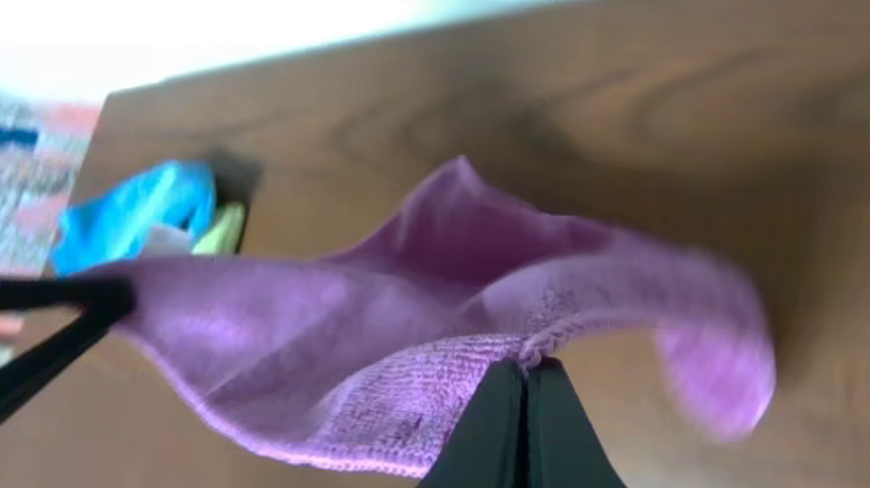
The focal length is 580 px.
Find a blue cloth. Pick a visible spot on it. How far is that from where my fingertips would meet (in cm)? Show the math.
Where the fingertips would meet: pixel (518, 402), depth: about 9.5 cm
Blue cloth: pixel (165, 195), depth: about 54.8 cm
Ahead = object depth - fingertip depth = 54.8 - 9.5 = 45.3 cm
Right of the fingertips: about -34.1 cm
Down from the fingertips: about -3.1 cm
Straight-line distance = sqrt(ahead^2 + right^2 + down^2) = sqrt(45.3^2 + (-34.1)^2 + (-3.1)^2) = 56.8 cm
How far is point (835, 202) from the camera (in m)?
0.30
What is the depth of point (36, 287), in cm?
23.3
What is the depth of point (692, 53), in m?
0.37
